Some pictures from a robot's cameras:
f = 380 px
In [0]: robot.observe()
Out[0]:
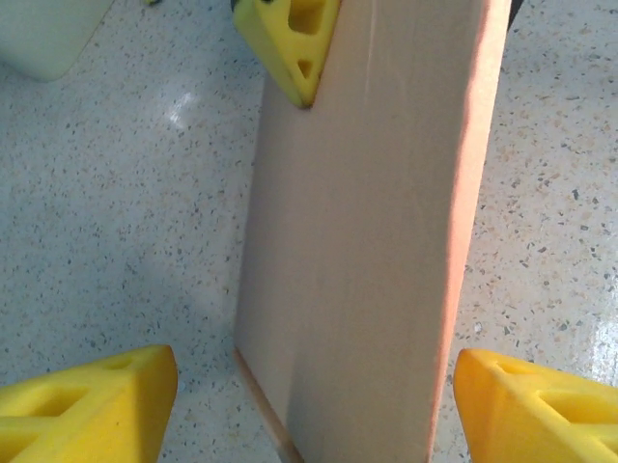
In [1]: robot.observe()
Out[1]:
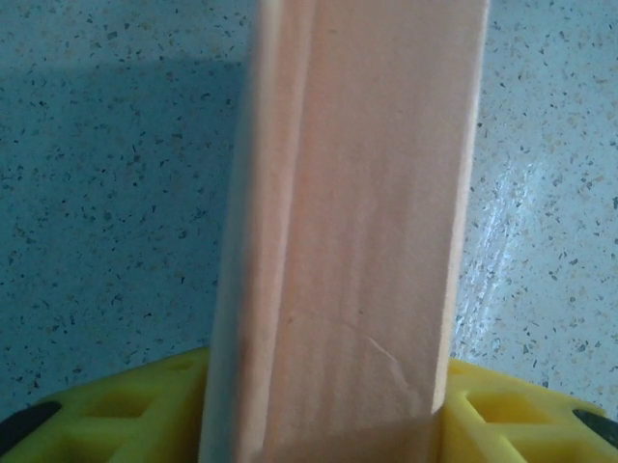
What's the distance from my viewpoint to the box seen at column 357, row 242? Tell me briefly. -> 6.5 cm.
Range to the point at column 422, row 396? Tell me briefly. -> Depth: 6.4 cm.
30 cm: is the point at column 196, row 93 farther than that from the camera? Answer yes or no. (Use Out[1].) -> No.
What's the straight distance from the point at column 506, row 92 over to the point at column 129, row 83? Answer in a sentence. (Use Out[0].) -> My estimate is 26.4 cm.
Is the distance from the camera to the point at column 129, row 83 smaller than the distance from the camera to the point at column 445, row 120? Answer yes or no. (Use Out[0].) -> No.
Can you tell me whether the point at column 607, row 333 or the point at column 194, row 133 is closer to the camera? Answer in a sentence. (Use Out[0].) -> That's the point at column 607, row 333.
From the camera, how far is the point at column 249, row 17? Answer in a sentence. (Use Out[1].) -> It's 17.3 cm away.
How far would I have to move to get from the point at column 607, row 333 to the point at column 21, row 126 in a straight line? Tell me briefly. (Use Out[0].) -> 42.5 cm
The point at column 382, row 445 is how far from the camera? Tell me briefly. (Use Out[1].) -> Depth: 6.3 cm.
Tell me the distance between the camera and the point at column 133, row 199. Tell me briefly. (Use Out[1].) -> 16.8 cm, roughly.
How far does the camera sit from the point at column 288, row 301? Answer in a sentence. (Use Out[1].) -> The point at column 288, row 301 sits about 6.3 cm away.
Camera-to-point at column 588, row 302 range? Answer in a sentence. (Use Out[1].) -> It's roughly 16.9 cm from the lens.
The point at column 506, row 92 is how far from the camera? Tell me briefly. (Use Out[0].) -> Maybe 21.3 cm.
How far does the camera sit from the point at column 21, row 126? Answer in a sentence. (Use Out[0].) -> The point at column 21, row 126 sits about 30.8 cm away.
